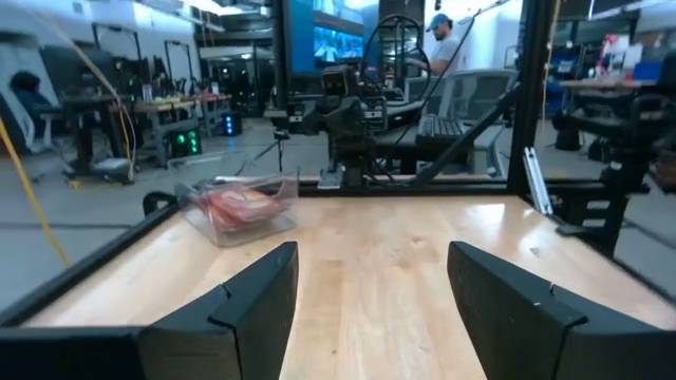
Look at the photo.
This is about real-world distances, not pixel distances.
1. Distance of pixel x=459, y=295 relative to pixel x=436, y=347? Don't use digits.
one foot
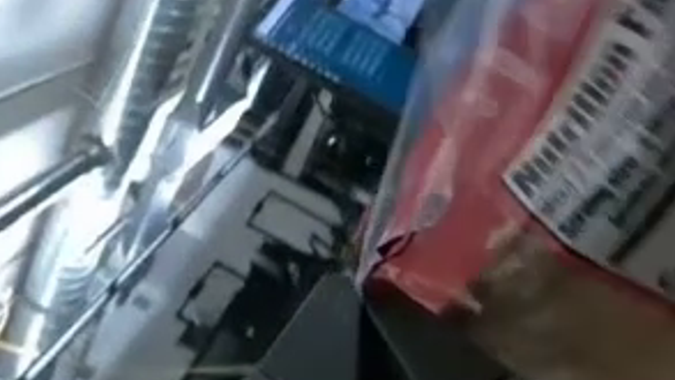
2. Distance of pixel x=169, y=263 relative to pixel x=607, y=148? Don't use digits.
seventeen feet
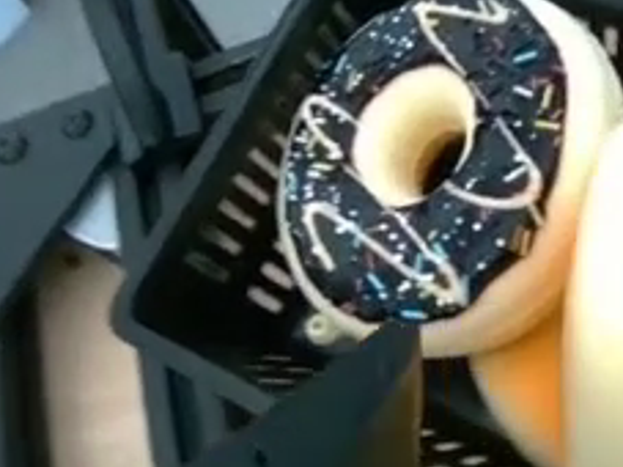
3. Distance of pixel x=67, y=311 relative to pixel x=86, y=45? Don't use digits.
four feet
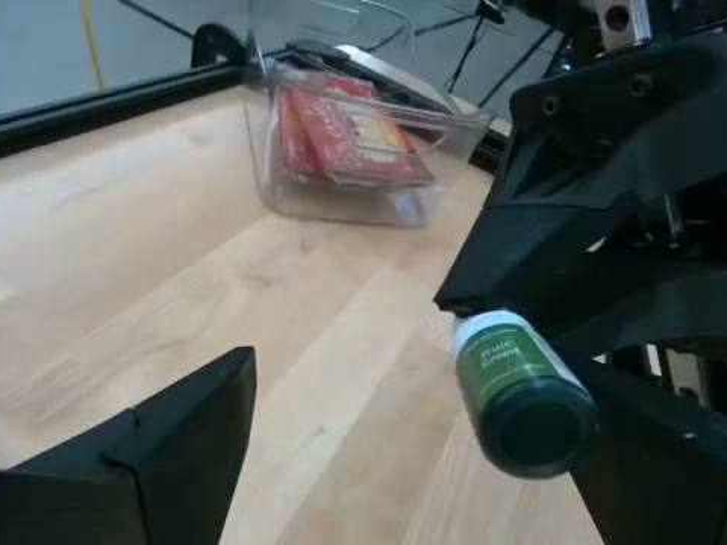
4. Distance of pixel x=182, y=49 relative to pixel x=609, y=436? Don't use digits.
ten feet
